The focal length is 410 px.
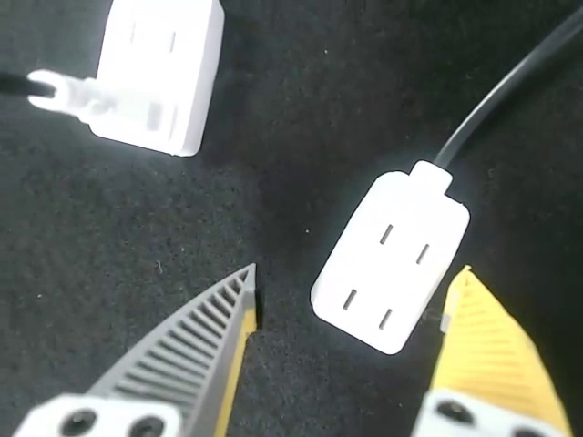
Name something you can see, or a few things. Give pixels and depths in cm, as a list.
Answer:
- white outlet socket [392,264]: 11.7 cm
- black desk [137,255]: 14.6 cm

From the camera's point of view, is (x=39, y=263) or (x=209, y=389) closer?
(x=209, y=389)

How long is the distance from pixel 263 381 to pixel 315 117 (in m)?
0.093

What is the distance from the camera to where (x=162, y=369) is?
0.087 metres

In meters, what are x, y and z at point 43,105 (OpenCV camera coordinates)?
(-0.049, -0.022, 0.085)

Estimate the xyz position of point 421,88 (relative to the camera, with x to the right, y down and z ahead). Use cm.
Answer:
(4.5, -4.1, 13.5)

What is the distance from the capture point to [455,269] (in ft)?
0.457

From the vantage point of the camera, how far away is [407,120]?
0.136m

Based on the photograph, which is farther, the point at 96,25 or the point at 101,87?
the point at 96,25

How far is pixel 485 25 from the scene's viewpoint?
0.133 metres

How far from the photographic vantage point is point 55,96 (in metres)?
0.084

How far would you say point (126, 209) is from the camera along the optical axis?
0.145 metres

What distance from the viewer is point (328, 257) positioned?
14.1cm

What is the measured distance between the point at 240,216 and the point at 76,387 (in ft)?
0.286

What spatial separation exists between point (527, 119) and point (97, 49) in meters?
0.144

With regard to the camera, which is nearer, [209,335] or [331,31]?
[209,335]

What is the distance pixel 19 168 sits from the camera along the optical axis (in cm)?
14.6
